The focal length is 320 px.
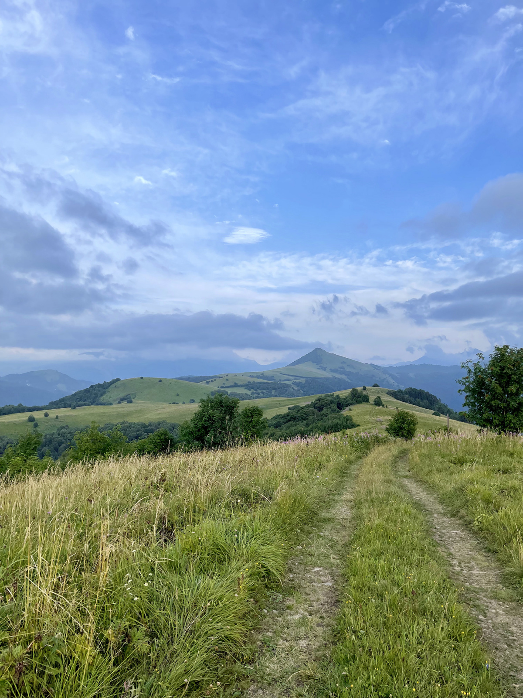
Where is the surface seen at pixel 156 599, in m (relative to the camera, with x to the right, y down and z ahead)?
(-1.37, 3.26, 4.15)

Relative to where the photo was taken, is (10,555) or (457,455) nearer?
(10,555)

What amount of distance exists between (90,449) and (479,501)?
47.8m

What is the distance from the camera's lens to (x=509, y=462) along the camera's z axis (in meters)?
12.5

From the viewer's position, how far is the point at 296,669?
12.0 feet

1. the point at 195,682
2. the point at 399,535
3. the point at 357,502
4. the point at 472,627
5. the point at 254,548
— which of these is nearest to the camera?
the point at 195,682

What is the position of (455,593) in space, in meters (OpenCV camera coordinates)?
(2.98, 3.76, 4.91)

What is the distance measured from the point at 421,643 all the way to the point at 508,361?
20.4m

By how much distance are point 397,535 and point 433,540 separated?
1112mm

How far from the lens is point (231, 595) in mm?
4363

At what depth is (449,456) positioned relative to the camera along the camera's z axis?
14.8 meters

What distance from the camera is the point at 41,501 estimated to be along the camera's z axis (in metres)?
6.47

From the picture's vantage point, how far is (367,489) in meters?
10.7

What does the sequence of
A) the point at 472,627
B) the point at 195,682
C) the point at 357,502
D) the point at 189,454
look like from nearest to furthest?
1. the point at 195,682
2. the point at 472,627
3. the point at 357,502
4. the point at 189,454

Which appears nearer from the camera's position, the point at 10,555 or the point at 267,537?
the point at 10,555

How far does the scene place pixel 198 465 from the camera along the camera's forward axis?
10031 millimetres

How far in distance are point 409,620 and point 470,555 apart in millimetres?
3391

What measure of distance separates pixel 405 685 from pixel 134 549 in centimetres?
380

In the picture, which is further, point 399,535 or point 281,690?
point 399,535

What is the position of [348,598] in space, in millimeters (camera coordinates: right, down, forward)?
(1312, 3759, 4816)

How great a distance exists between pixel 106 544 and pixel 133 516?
174 cm

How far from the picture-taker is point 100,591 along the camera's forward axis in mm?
3928

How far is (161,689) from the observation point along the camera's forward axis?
3.05 meters
